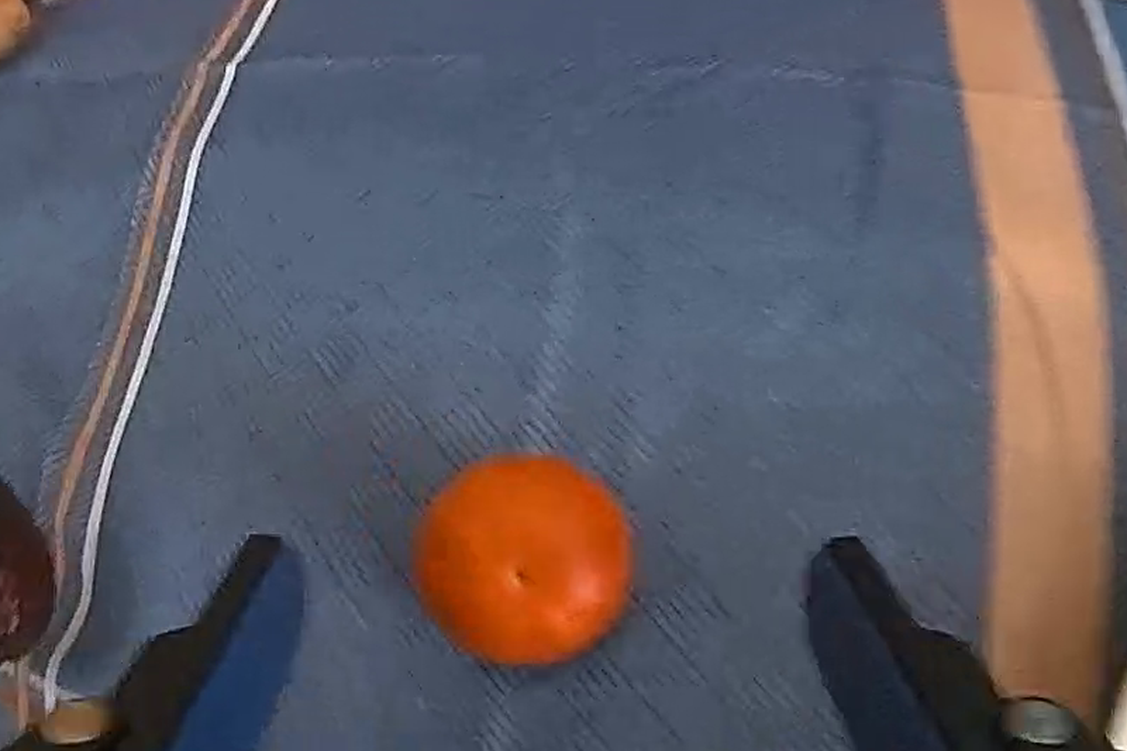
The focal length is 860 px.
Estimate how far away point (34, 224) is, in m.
0.218
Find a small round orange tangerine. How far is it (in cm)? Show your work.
Pixel: (524, 575)
Opposite edges: (409, 560), (634, 560)
Apparent span = 634 - 409 = 225 px
Actual span ≈ 3.8 cm
Depth = focal length * actual span / apparent span = 860 * 3.8 / 225 = 14.5 cm
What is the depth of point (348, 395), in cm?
17.9
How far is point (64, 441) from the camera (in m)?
0.186
